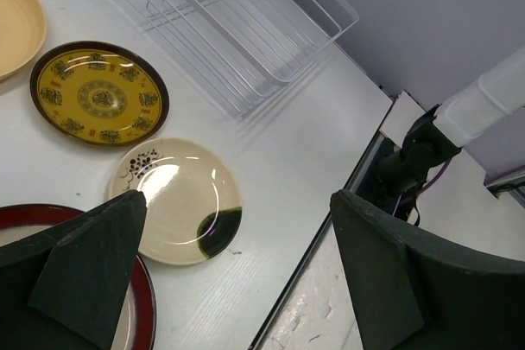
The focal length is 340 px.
1. Looking from the gripper camera, is the red-rimmed plate at pixel x=0, y=226 or the patterned plate at pixel x=96, y=91 the one farther from the fingertips?
patterned plate
2. Quick one: left or right to back the gripper off from the cream plate at pixel x=190, y=189?
right
3. For the patterned plate at pixel x=96, y=91 to reach the cream plate at pixel x=190, y=189, which vertical direction in the image does it need to move?
down
